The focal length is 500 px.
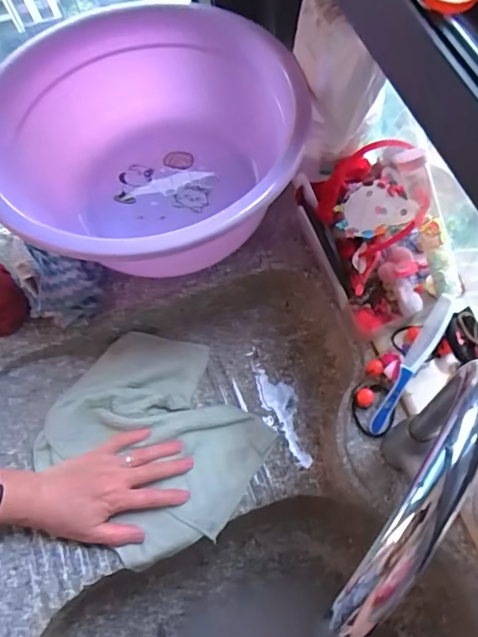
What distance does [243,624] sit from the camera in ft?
2.281

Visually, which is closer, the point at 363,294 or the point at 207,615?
the point at 363,294

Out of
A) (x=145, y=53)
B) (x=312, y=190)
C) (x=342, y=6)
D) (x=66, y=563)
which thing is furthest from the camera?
(x=145, y=53)

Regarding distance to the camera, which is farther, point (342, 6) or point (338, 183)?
point (338, 183)

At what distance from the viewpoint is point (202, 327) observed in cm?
75.9

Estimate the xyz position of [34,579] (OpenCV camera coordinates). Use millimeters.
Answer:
(-221, 285, 571)

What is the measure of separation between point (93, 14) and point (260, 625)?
2.847 feet

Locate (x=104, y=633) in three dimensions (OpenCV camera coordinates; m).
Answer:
(-0.171, 0.407, 0.663)

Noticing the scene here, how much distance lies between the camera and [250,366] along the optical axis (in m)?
0.719

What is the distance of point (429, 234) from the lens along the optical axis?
55.3 cm

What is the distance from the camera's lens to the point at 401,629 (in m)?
0.647

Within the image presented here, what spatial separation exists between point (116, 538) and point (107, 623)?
173 mm

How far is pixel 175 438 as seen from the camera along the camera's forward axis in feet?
2.130

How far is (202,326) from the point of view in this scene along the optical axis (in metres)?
0.759

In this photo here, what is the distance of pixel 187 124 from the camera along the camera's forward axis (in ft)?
2.678

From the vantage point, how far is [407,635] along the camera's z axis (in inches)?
25.26

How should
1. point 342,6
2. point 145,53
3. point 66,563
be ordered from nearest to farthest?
point 342,6 → point 66,563 → point 145,53

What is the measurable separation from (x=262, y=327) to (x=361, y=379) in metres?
0.209

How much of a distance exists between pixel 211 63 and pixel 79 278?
1.218 feet

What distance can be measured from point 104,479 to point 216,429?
149mm

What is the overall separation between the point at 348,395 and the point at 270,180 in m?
0.269

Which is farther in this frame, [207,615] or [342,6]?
[207,615]

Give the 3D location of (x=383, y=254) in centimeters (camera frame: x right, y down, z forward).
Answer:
(18.0, -8.0, 59.8)
